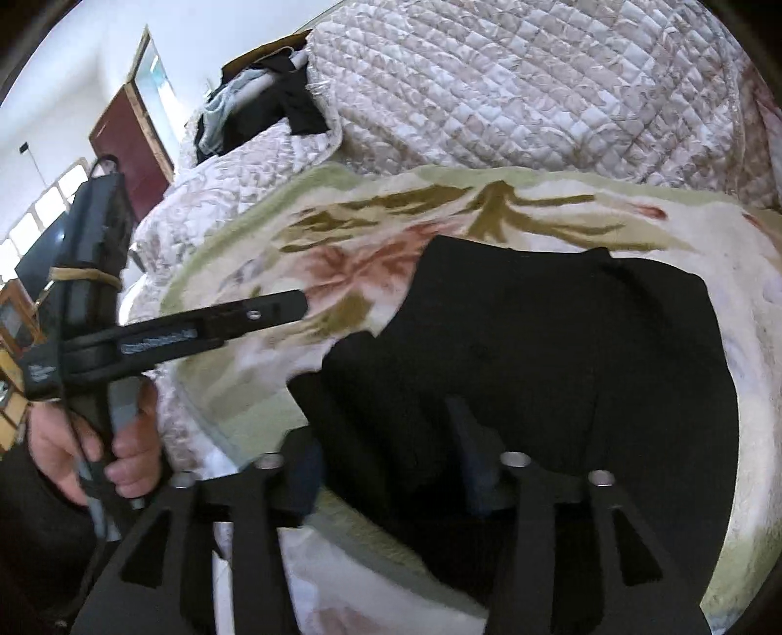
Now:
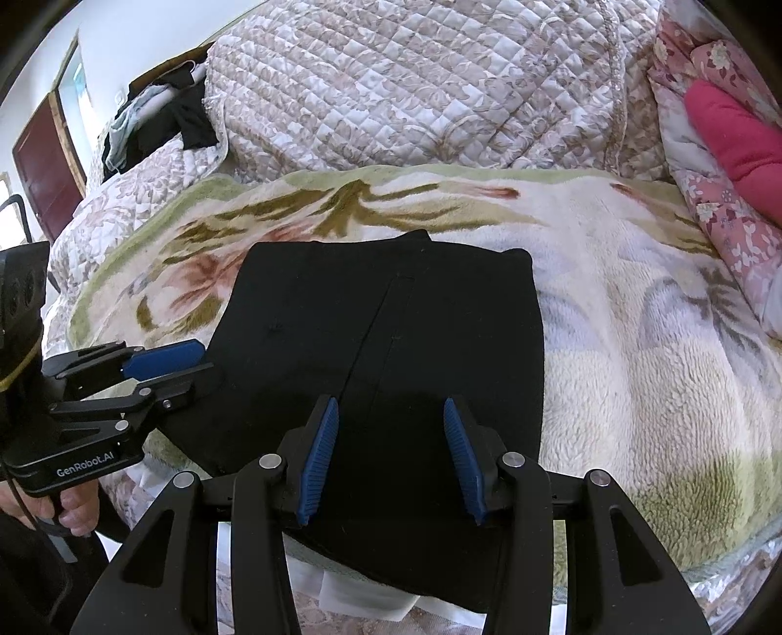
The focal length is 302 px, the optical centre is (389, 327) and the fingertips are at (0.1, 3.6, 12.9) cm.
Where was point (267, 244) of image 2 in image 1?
[456, 242]
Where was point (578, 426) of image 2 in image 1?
[749, 470]
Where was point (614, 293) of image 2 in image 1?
[762, 336]
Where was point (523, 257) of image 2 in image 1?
[701, 286]
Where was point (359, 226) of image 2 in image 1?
[517, 232]
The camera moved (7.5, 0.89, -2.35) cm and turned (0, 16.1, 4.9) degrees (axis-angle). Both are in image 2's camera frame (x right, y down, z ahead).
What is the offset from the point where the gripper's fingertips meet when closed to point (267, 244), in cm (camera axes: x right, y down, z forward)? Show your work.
Same point in image 1: (456, 242)
Lens distortion: too large to triangulate
Estimated depth: about 21.7 cm
Right of the camera: about -9.5 cm
Down from the camera: about -6.6 cm
From the fingertips = (right, down, depth) - fingertips = (-9.5, -6.6, 21.7) - (0.1, 3.6, 12.9) = (-9.6, -10.2, 8.8) cm
If I closed now, would that point be between the fingertips? no
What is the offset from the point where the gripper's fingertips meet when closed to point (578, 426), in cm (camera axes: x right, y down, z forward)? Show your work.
Same point in image 1: (749, 470)
Lens distortion: too large to triangulate
Estimated depth: about 11.9 cm
Right of the camera: about 9.2 cm
Down from the camera: about 4.8 cm
From the fingertips = (right, down, depth) - fingertips = (9.2, 4.8, 11.9) - (0.1, 3.6, 12.9) = (9.1, 1.2, -1.0) cm
If I closed now, would that point be between the fingertips? no
